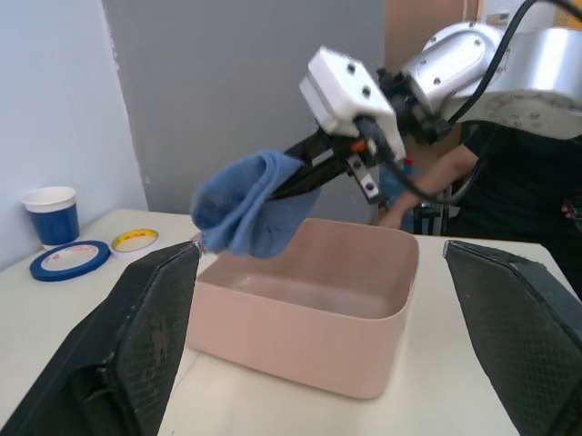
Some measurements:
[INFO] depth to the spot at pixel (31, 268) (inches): 22.1
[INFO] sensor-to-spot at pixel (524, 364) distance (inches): 2.7
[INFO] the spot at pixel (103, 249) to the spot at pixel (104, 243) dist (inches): 0.9
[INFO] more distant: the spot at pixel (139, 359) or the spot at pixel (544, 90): spot at pixel (544, 90)
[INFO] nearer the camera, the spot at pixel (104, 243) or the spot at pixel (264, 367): spot at pixel (264, 367)
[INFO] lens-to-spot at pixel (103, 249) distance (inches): 23.8
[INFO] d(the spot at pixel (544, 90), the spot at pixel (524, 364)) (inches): 8.8
